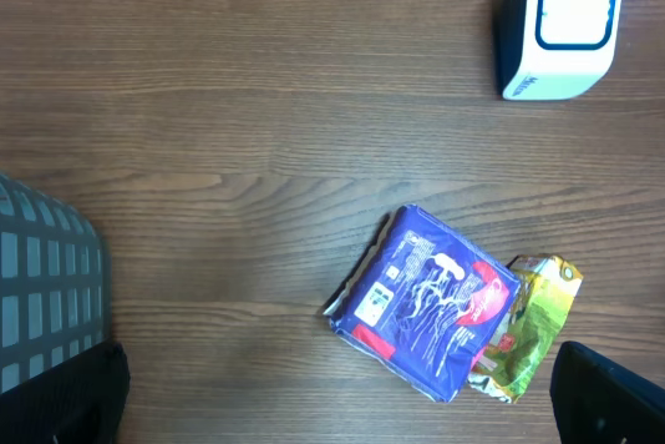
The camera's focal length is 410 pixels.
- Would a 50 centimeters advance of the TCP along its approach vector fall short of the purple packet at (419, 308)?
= No
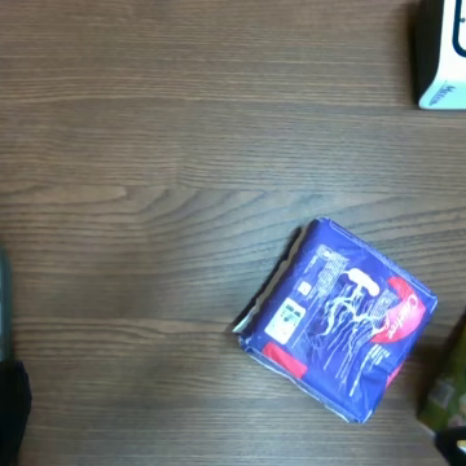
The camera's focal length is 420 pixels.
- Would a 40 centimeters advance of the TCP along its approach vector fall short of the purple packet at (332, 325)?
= No
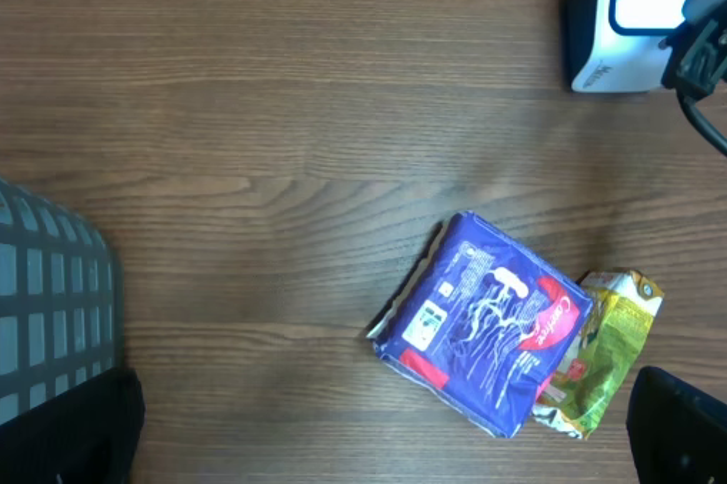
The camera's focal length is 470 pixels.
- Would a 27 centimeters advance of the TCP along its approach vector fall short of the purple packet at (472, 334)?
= No
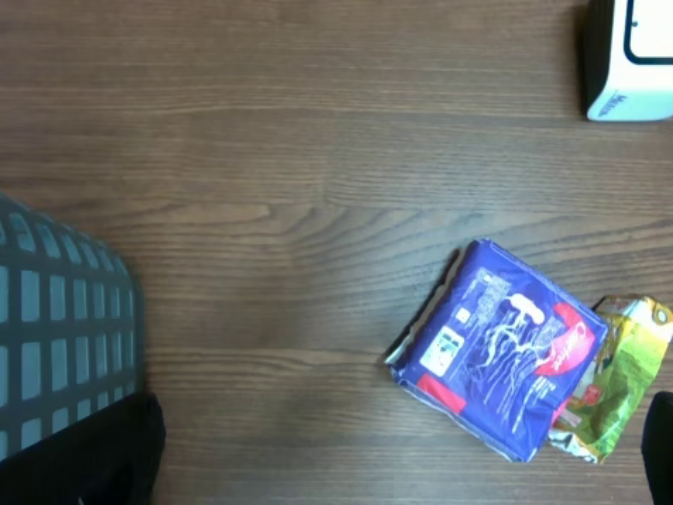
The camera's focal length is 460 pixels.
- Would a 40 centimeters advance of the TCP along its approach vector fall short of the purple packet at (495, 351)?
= No
